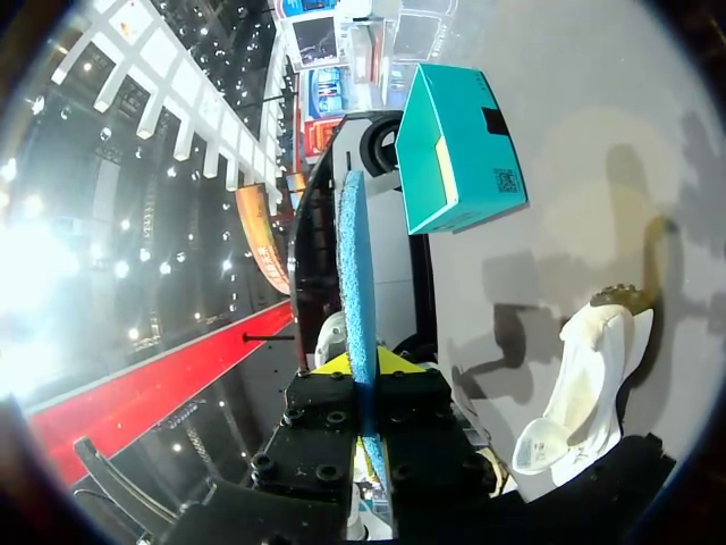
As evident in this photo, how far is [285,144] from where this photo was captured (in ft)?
21.515

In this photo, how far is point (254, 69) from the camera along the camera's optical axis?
539.1 centimetres

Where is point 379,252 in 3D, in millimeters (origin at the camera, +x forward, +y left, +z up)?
(2680, -123, 101)

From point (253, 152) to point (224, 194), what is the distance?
5.673 ft

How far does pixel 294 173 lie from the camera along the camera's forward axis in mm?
6483

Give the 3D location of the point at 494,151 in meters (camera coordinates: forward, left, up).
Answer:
(0.333, -0.210, 0.184)

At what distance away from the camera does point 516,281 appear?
40.0 cm

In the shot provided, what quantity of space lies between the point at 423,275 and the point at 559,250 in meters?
2.503

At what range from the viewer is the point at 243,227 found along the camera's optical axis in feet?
20.229

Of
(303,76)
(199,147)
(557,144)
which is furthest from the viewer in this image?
(303,76)

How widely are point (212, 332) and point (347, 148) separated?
5354 millimetres

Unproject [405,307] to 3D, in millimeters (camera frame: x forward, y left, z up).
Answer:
(2691, -423, -517)

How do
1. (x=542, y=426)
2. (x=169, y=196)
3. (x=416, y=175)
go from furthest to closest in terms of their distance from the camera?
1. (x=169, y=196)
2. (x=416, y=175)
3. (x=542, y=426)

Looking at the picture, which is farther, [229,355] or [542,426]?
[229,355]

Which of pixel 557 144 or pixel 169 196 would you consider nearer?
pixel 557 144

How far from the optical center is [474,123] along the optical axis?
1.095 ft

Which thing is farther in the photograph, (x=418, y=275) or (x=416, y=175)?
(x=418, y=275)

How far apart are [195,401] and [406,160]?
21.652ft

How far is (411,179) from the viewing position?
696 mm

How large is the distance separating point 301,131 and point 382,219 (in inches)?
220.64

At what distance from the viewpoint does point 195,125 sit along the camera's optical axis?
4221mm

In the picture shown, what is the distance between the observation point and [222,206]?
5.557 meters

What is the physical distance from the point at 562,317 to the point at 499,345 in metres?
0.225
